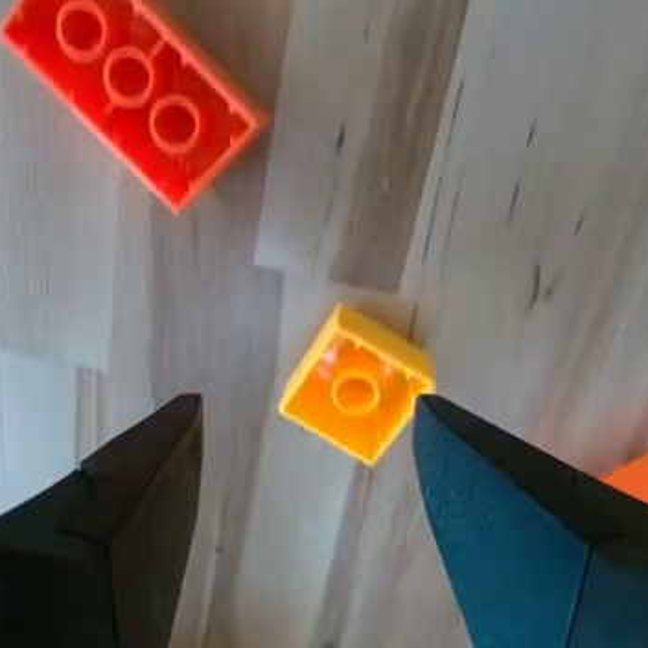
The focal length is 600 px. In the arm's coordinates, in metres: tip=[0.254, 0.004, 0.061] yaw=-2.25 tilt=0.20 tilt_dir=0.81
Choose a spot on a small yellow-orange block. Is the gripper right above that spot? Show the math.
Small yellow-orange block: at (356, 383)
Going straight down, the gripper lands at: (344, 321)
Gap right in the image ~ 0.004 m
Gap up in the image ~ -0.019 m
Image right, in the arm's axes = (cos(yaw), sin(yaw)) = (cos(-2.25), sin(-2.25)) = (-0.628, -0.778)
Image up, in the arm's axes = (-sin(yaw), cos(yaw)) = (0.778, -0.628)
Move = gap right * image right + gap up * image up = 0.004 * (-0.628, -0.778) + (-0.019) * (0.778, -0.628) = (-0.017, 0.009) m
Goal = tip + move = (0.254, 0.004) + (-0.017, 0.009) = (0.237, 0.013) m
Distance to move = sqrt((-0.017)**2 + 0.009**2) = 0.019 m
Lined up (within 0.02 m)? 0.019 < 0.02, so yes
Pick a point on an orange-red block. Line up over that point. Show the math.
Orange-red block: at (137, 92)
Going straight down, the gripper lands at: (344, 321)
Gap right in the image ~ -0.054 m
Gap up in the image ~ 0.059 m
Image right, in the arm's axes = (cos(yaw), sin(yaw)) = (cos(-2.25), sin(-2.25)) = (-0.628, -0.778)
Image up, in the arm's axes = (-sin(yaw), cos(yaw)) = (0.778, -0.628)
Move = gap right * image right + gap up * image up = -0.054 * (-0.628, -0.778) + 0.059 * (0.778, -0.628) = (0.080, 0.005) m
Goal = tip + move = (0.254, 0.004) + (0.080, 0.005) = (0.334, 0.009) m
Distance to move = sqrt(0.080**2 + 0.005**2) = 0.080 m
Already lined up (within 0.02 m)? 0.080 >= 0.02, so no
